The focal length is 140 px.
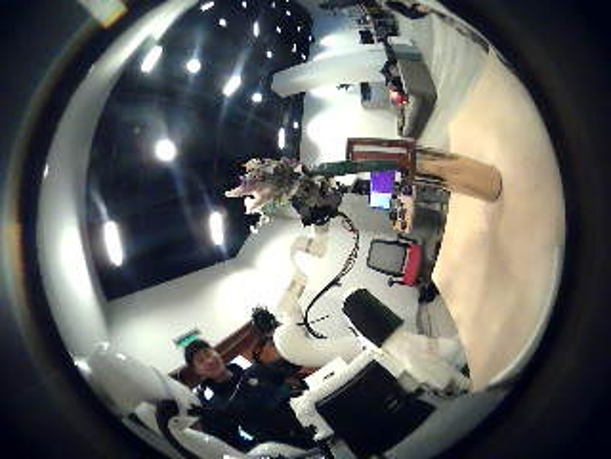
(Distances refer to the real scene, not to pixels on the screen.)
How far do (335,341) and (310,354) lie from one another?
0.319 feet

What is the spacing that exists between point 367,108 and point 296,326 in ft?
15.793

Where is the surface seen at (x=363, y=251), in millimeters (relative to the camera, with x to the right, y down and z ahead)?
(1044, 426, 2299)

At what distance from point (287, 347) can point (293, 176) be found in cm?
55.2

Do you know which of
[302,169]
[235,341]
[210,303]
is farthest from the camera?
[210,303]

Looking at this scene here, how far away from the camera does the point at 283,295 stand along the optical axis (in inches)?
20.80

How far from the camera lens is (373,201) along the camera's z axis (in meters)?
2.050

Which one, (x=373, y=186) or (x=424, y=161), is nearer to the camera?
(x=424, y=161)

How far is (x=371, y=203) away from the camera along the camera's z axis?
6.789ft

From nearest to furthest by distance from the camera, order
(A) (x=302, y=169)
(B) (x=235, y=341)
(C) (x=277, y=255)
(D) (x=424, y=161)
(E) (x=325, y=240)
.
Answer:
(D) (x=424, y=161), (A) (x=302, y=169), (E) (x=325, y=240), (B) (x=235, y=341), (C) (x=277, y=255)

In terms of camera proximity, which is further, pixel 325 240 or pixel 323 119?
pixel 323 119

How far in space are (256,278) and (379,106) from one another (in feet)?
16.107

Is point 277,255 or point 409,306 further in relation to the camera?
point 277,255

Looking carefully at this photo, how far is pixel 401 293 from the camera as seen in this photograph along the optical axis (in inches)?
66.77

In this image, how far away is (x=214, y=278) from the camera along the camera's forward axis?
1946 mm

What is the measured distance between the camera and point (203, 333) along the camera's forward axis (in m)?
1.064

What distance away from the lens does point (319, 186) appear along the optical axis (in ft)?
1.232

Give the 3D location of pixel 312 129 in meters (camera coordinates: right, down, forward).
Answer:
(0.325, -2.942, 3.891)

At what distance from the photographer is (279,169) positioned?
42.8cm

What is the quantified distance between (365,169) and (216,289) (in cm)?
218.1

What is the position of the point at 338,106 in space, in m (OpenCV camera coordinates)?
(1.105, -3.537, 3.421)

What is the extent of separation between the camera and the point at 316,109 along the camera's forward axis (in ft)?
12.128

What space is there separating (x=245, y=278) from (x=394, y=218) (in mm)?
2328
